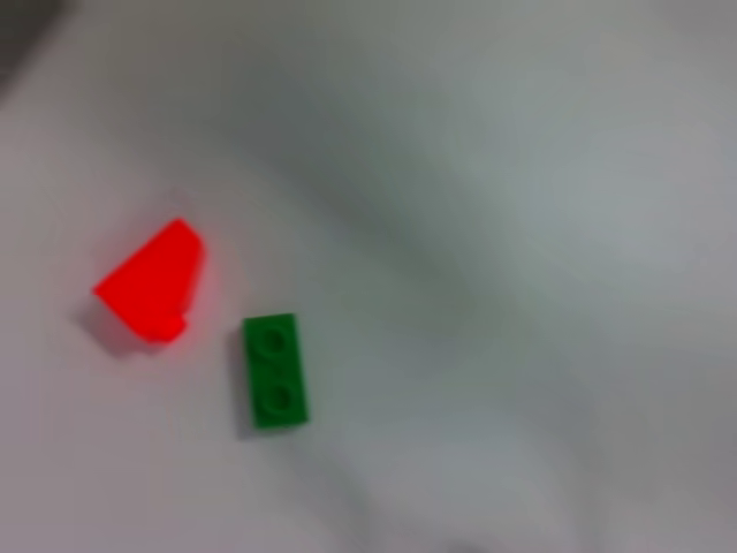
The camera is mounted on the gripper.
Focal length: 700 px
Physically, the green block is about 3.3cm in length.
Measured across, the green block comes to 1.6cm.
The camera is separated from the green block by 20.1cm.
